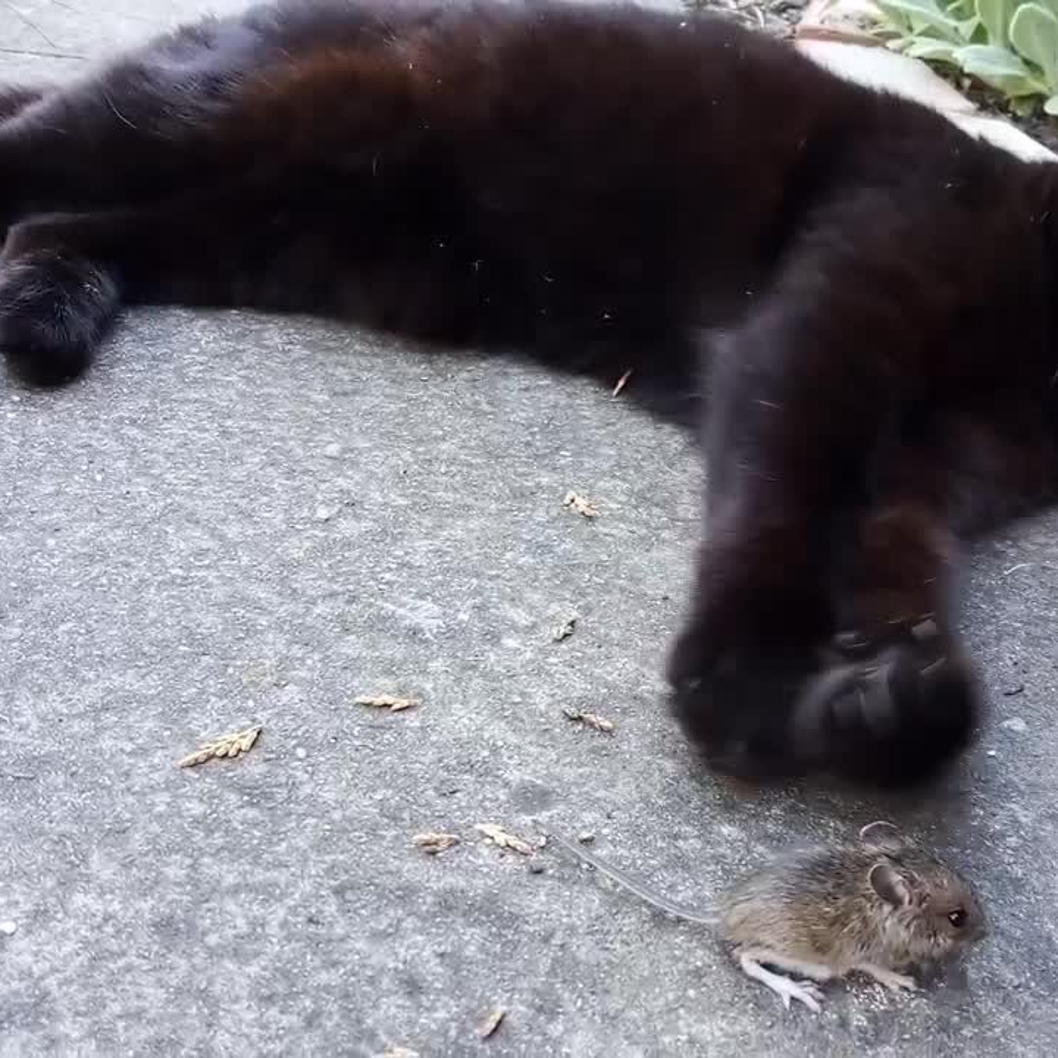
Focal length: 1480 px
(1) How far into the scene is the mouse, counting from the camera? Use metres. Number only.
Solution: 0.429
